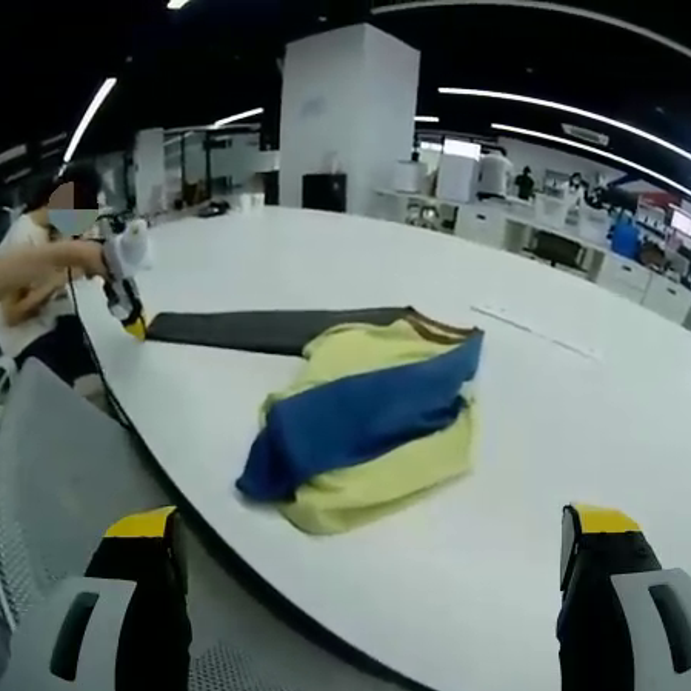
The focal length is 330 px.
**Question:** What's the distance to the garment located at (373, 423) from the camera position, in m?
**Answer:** The garment located at (373, 423) sits about 0.33 m away.

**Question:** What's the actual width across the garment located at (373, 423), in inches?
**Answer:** Close to 9 in.

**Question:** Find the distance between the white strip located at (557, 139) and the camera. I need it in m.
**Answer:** The camera is 4.31 m from the white strip located at (557, 139).

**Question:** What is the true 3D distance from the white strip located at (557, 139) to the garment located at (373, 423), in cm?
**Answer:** I get 699 cm.

